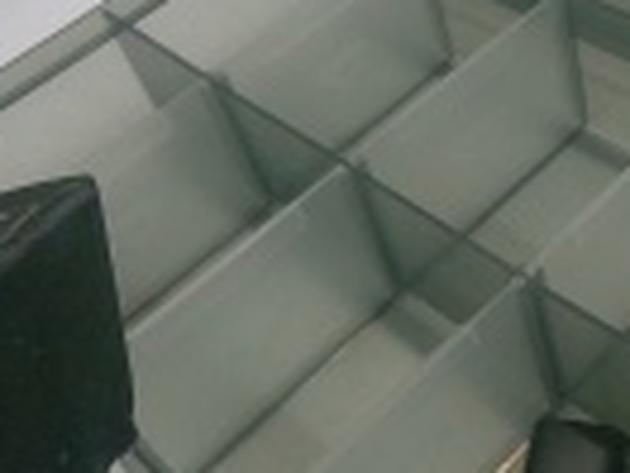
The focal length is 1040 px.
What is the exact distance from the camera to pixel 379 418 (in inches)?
6.53

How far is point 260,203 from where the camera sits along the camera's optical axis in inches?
10.36

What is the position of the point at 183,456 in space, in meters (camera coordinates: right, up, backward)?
(-0.024, -0.043, -0.214)

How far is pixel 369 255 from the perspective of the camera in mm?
222

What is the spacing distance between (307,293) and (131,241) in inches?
1.95

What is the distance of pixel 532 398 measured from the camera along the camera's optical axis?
0.636ft

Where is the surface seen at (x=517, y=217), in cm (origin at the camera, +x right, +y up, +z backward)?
(4.7, 0.4, -24.0)

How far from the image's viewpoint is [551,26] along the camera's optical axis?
22.6cm

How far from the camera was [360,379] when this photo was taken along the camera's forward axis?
223mm

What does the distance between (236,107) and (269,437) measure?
0.232 ft

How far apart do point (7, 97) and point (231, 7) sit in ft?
0.195

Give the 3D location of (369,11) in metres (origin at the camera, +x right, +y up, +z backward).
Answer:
(0.014, 0.055, -0.258)

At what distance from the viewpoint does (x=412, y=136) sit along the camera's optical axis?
0.215 metres

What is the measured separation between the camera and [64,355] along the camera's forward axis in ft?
0.257

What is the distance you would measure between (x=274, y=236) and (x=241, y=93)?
0.051 m

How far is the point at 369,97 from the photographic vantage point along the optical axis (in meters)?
0.271
